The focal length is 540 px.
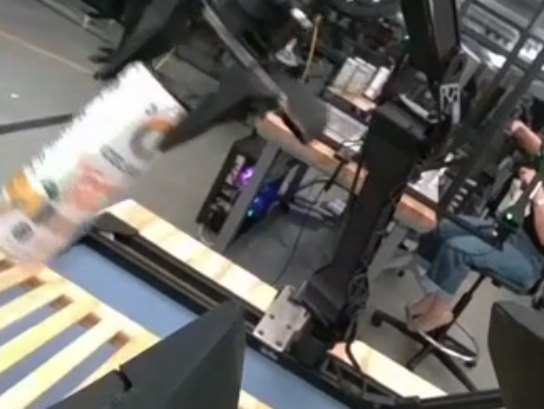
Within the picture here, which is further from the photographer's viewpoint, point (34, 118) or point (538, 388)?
point (34, 118)

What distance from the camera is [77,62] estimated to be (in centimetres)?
409.8

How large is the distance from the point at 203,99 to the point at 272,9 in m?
0.075

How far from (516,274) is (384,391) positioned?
1.719 metres

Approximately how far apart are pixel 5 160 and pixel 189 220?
0.866 m

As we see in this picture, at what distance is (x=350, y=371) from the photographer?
2.537 ft

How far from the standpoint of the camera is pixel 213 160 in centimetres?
376.2

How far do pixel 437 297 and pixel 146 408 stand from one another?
8.554 feet

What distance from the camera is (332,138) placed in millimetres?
2013

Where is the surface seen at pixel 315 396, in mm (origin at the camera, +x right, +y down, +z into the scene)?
(60, 262, 725)

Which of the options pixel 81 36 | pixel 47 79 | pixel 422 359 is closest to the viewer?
pixel 422 359

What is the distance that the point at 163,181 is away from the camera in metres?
3.078

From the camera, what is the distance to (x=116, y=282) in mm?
755

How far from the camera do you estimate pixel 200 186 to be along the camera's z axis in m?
3.261

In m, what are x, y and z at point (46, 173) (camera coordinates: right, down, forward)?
(-0.148, -0.020, 0.371)

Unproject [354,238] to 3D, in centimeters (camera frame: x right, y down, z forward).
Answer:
(10.5, 4.4, 68.0)

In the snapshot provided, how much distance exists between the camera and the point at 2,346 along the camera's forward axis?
0.363 metres

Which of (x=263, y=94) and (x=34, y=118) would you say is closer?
(x=263, y=94)

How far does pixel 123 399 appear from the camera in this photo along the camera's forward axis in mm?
66

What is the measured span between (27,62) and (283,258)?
7.765 feet

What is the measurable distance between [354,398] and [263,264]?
1.625 metres

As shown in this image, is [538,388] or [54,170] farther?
[54,170]

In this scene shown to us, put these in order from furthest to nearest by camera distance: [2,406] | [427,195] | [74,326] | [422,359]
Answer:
[422,359] > [427,195] > [74,326] > [2,406]
